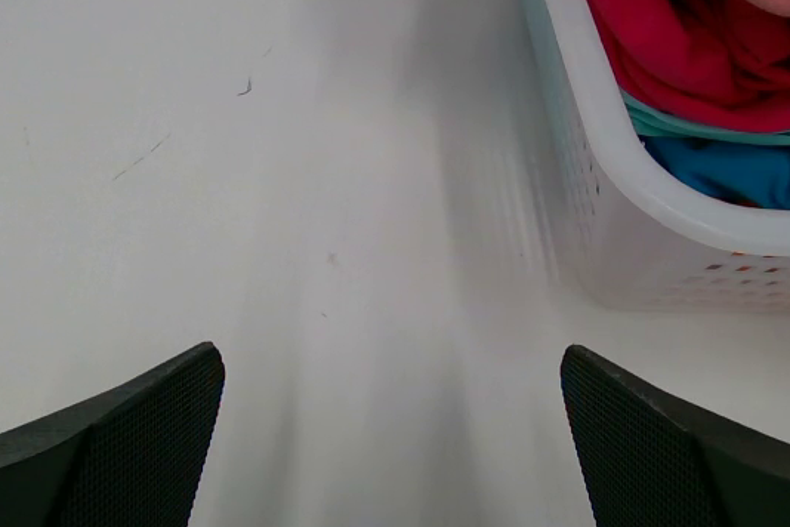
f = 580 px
1. What direction, left or right, puts the gripper in line with the basket located at (648,243)?
[A] left
[B] right
[B]
2. What forward advance puts the fingertips level with the basket located at (648,243)?
[A] 27 millimeters
[B] 48 millimeters
[B]
